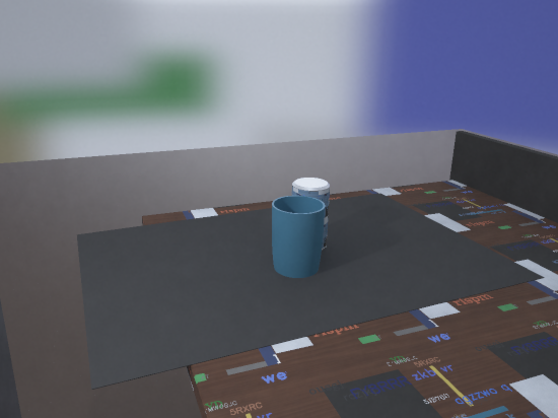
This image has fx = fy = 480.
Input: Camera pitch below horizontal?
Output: approx. 21°
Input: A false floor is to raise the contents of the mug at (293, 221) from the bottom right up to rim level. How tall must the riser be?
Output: approx. 10.9 cm
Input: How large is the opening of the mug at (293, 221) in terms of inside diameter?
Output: approx. 7.9 cm
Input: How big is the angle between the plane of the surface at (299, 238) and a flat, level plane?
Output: approx. 89°
